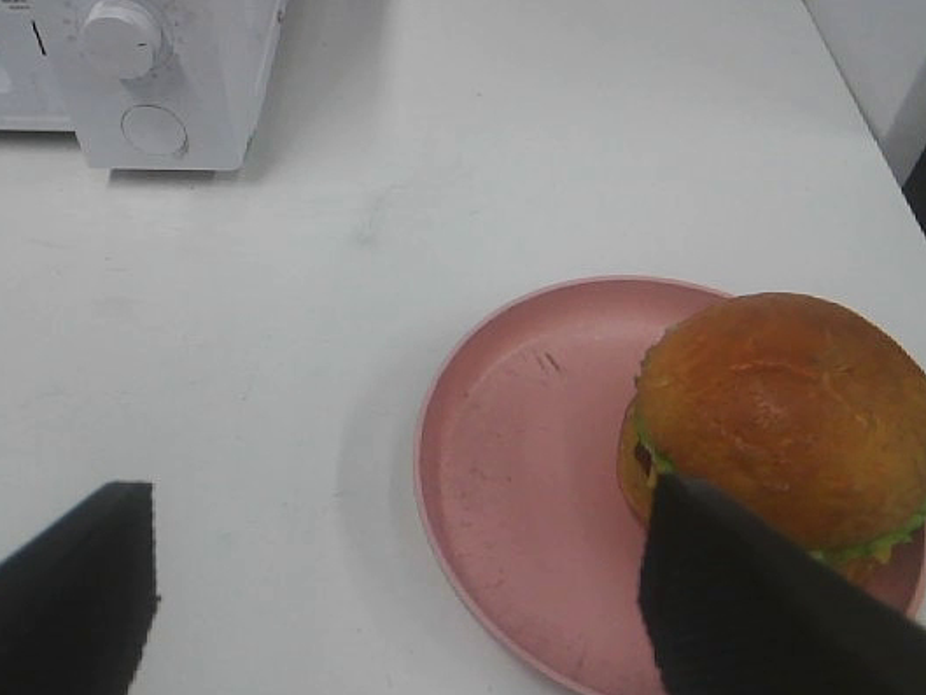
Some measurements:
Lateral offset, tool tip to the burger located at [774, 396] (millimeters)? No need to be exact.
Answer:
Right 127 mm
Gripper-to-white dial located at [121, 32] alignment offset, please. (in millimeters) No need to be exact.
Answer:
Left 130 mm / up 47 mm
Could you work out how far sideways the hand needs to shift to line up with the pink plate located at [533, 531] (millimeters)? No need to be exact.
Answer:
Right 62 mm
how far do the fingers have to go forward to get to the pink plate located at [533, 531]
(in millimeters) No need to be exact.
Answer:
Approx. 217 mm
